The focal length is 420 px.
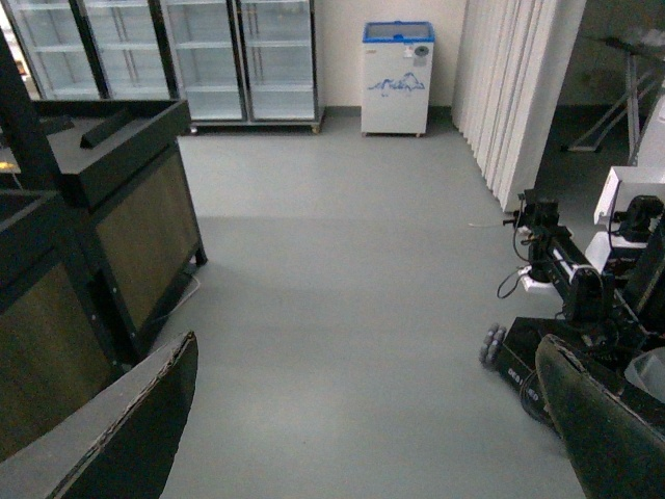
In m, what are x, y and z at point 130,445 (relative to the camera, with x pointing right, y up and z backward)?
(-0.036, -0.034, -0.073)

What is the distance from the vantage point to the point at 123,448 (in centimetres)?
7.1

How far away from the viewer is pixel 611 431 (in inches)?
3.03

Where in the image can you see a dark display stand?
[125,207]

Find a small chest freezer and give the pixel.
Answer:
[395,78]

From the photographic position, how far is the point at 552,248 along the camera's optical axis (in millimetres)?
1035

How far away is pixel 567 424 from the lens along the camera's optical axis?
0.291 feet

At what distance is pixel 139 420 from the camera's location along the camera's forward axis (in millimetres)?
75

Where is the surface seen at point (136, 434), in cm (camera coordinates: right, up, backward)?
(-3.6, -3.3, -7.4)

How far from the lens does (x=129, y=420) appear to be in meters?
0.072

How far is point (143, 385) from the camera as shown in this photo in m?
0.078

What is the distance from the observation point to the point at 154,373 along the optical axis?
8.1cm
